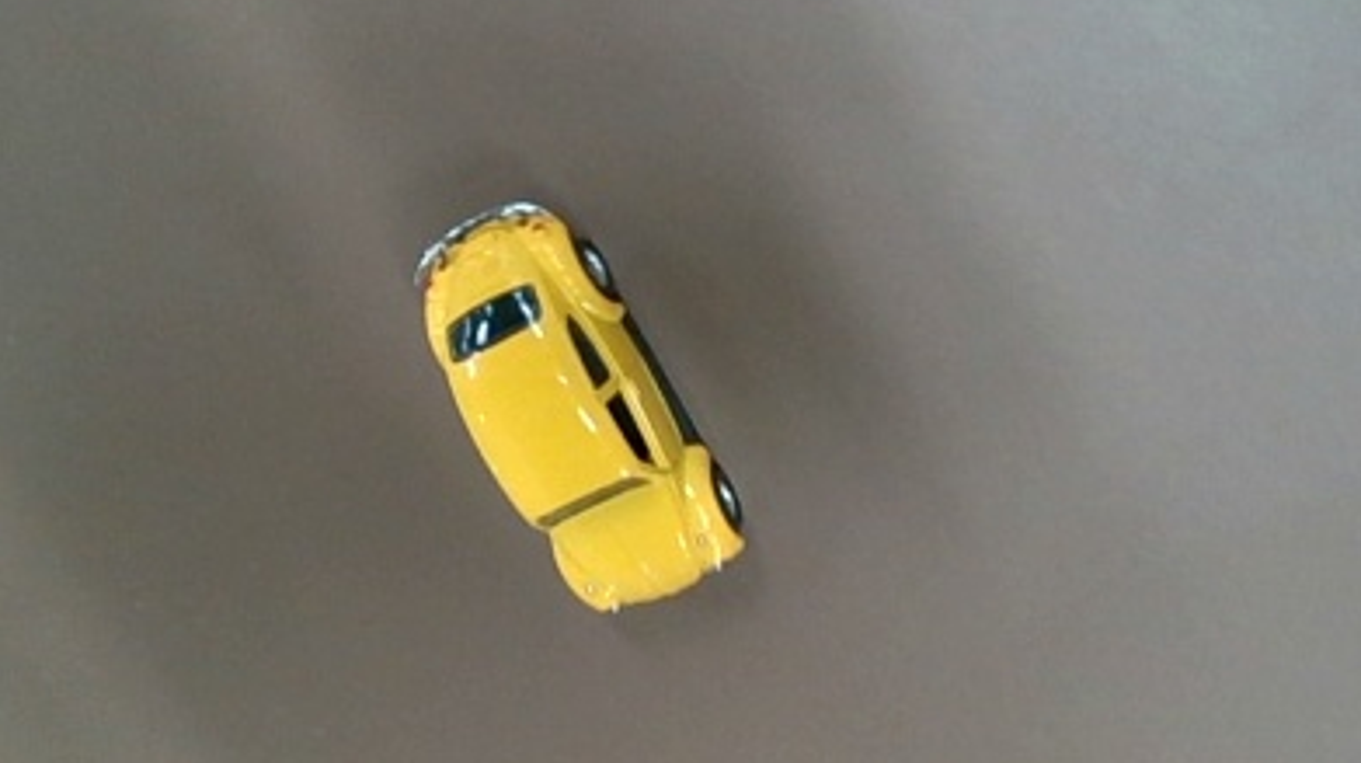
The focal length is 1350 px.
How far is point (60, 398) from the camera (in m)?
0.388
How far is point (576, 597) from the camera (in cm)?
37.2
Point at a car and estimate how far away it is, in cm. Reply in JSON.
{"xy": [576, 412], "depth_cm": 31.8}
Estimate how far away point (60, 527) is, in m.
0.401
